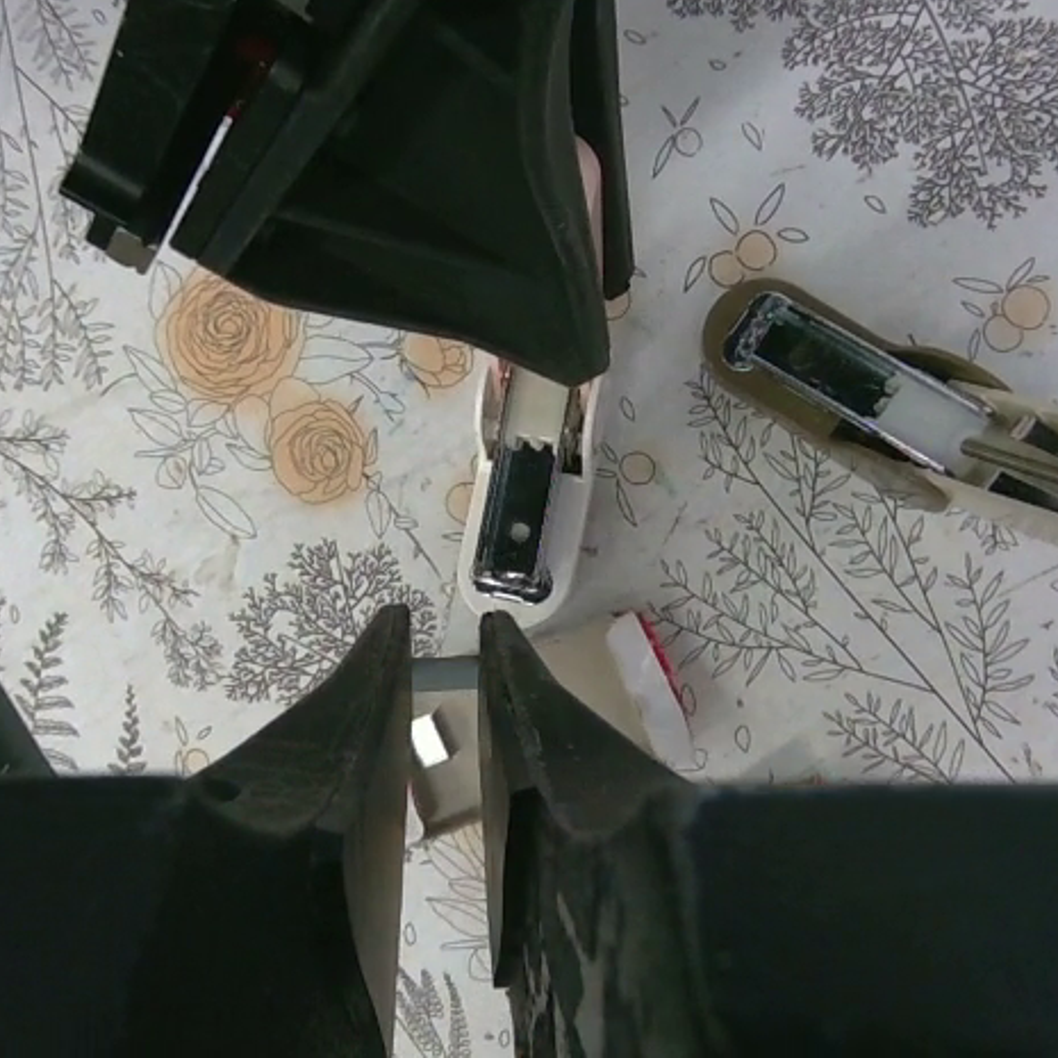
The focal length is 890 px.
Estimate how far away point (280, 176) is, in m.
0.123
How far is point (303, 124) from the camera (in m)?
0.114
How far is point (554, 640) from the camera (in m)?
0.220
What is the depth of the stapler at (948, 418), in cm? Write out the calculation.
Actual span ≈ 3.1 cm
Endpoints: (916, 505), (969, 363)
Span in pixels = sqrt((969 - 916)^2 + (505 - 363)^2) = 152 px
Distance = focal length * actual span / span in pixels = 890 * 3.1 / 152 = 18.2 cm
